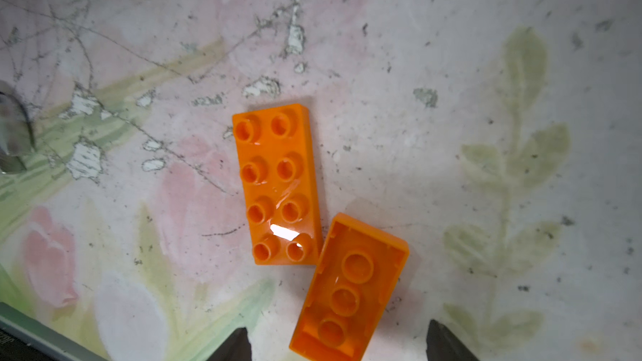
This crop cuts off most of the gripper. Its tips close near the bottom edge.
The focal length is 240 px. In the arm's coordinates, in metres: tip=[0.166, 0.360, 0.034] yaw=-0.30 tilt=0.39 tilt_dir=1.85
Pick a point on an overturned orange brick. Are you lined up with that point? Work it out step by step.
Overturned orange brick: at (350, 297)
Where the gripper would land: (343, 324)
Offset right in the picture ≈ 0.003 m
Offset up in the picture ≈ 0.011 m
Picture right, in the arm's axes = (cos(yaw), sin(yaw)) = (cos(-0.30), sin(-0.30)) = (0.955, -0.296)
Picture up, in the arm's axes = (-sin(yaw), cos(yaw)) = (0.296, 0.955)
Move = offset right * picture right + offset up * picture up = 0.003 * (0.955, -0.296) + 0.011 * (0.296, 0.955) = (0.006, 0.010) m
Target = tip + move = (0.166, 0.360) + (0.006, 0.010) = (0.172, 0.370) m
Length of the move = sqrt(0.006^2 + 0.010^2) = 0.012 m
Lined up (within 0.02 m)? 0.012 < 0.02, so yes
